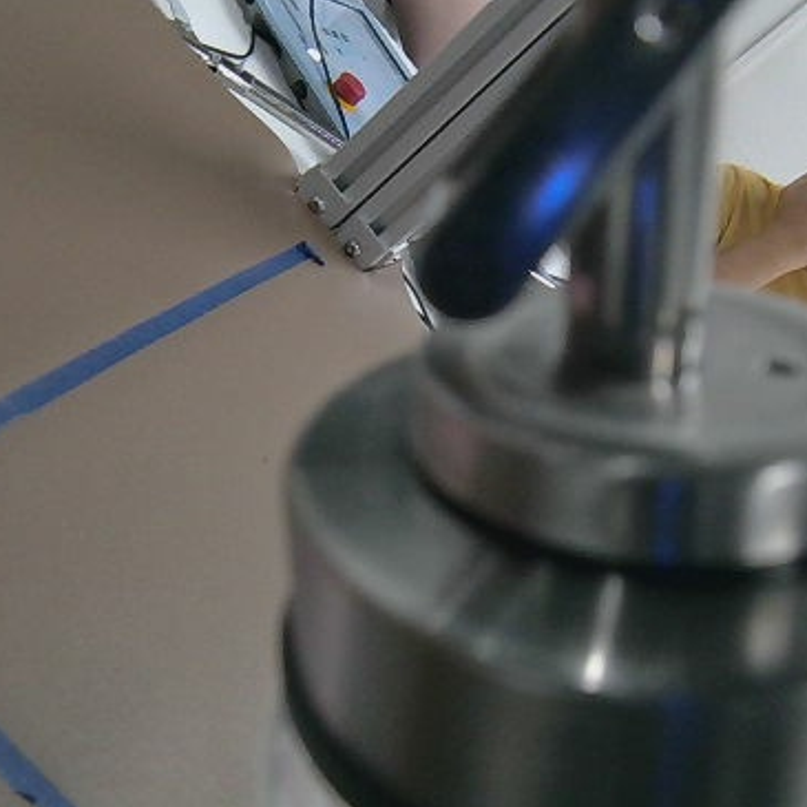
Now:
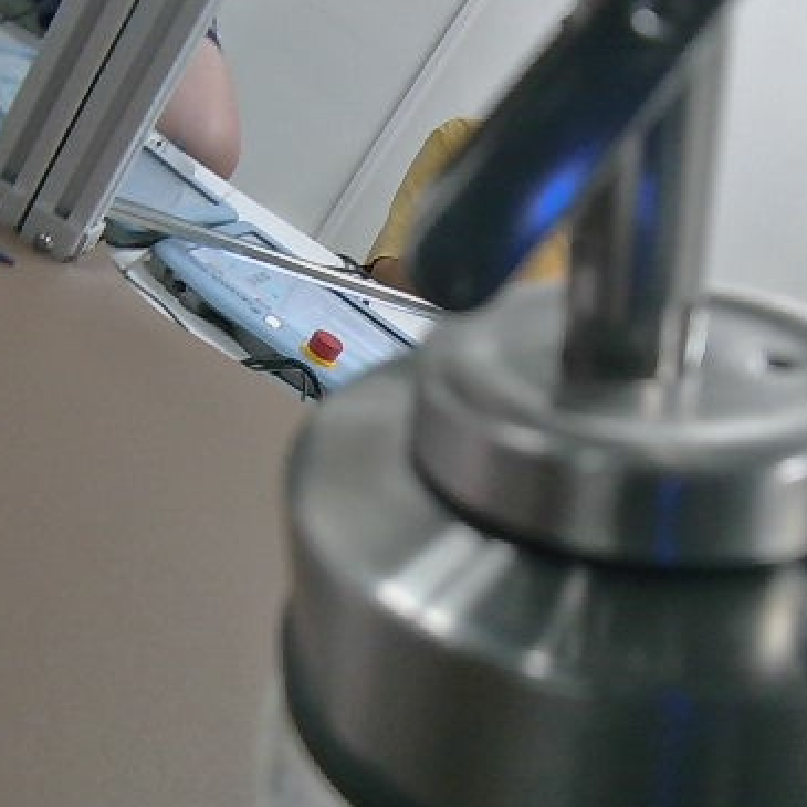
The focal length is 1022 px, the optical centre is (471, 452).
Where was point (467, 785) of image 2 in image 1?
moved
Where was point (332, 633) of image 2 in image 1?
moved
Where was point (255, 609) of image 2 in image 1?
hidden
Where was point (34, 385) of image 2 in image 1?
[314, 395]
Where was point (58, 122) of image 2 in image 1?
[400, 151]
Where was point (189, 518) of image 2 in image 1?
hidden
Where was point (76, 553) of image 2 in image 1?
hidden
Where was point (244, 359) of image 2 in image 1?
hidden
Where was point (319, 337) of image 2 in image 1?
hidden
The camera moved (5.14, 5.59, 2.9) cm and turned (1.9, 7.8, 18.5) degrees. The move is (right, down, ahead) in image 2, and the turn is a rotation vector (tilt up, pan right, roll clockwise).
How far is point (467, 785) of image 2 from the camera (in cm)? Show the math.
Same point in image 1: it moved, so can't triangulate
Depth ≈ 18.5 cm
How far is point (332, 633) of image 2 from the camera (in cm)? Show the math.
Same point in image 1: it moved, so can't triangulate
Depth ≈ 20.0 cm
